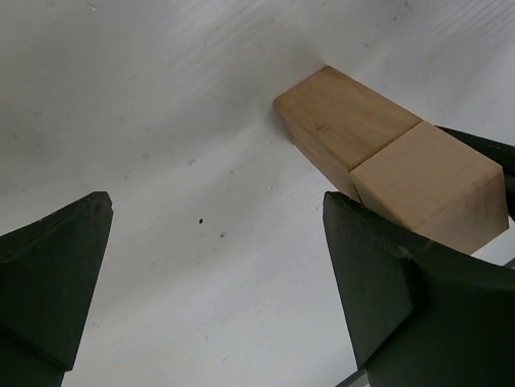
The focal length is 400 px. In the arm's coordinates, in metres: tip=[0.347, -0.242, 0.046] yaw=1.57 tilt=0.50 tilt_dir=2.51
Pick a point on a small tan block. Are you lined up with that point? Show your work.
Small tan block: at (428, 183)
Where the gripper would land: (193, 160)
Offset right in the picture: about 0.048 m
Offset up in the picture: about 0.026 m (measured parallel to the ground, though from here the point appears below the landing spot)
Picture right, in the arm's axes = (cos(yaw), sin(yaw)) = (cos(1.57), sin(1.57)) = (0.001, 1.000)
Picture up, in the arm's axes = (-sin(yaw), cos(yaw)) = (-1.000, 0.001)
Move = offset right * picture right + offset up * picture up = 0.048 * (0.001, 1.000) + 0.026 * (-1.000, 0.001) = (-0.026, 0.048) m
New position = tip + move = (0.347, -0.242) + (-0.026, 0.048) = (0.321, -0.194) m
Distance to move = sqrt((-0.026)^2 + 0.048^2) = 0.055 m
Lined up (within 0.02 m)? 0.055 >= 0.02, so no
